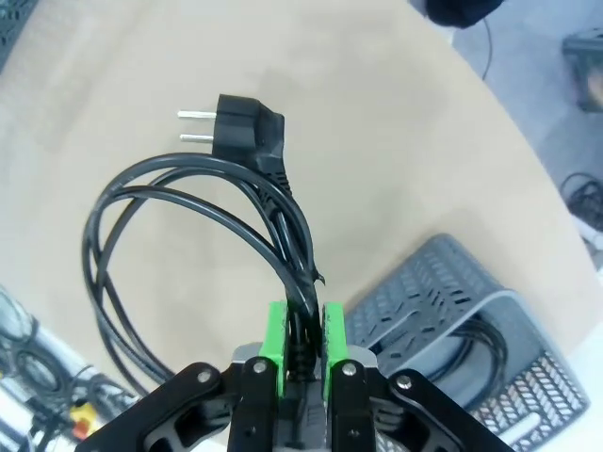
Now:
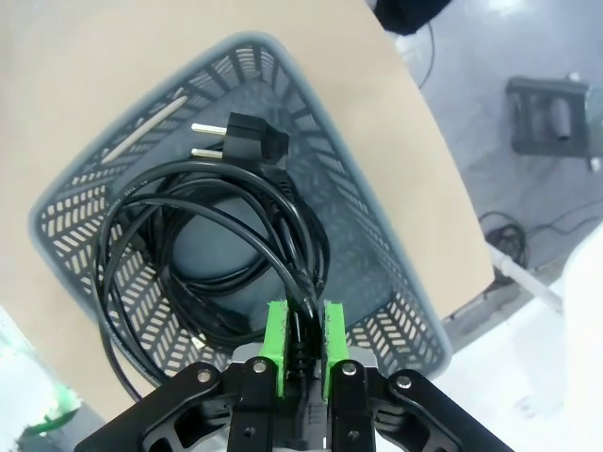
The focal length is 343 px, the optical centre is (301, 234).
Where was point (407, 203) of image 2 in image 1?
[554, 289]
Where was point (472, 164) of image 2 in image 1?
[544, 135]
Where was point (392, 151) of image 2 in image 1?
[544, 256]
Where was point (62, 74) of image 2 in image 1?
[229, 260]
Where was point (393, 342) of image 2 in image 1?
[548, 392]
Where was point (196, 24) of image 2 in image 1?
[372, 193]
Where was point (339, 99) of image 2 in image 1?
[506, 231]
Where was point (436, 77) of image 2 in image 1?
[498, 57]
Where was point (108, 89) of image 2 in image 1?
hidden
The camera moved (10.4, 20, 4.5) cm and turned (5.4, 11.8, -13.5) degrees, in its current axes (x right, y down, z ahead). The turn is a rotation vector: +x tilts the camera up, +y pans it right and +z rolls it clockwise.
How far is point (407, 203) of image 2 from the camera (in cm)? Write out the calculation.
Match in image 1: (554, 289)
Lens distortion: too large to triangulate
Estimated depth ≈ 34.6 cm
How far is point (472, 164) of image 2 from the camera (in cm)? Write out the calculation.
Match in image 1: (544, 135)
Lens distortion: too large to triangulate
Estimated depth ≈ 120.7 cm
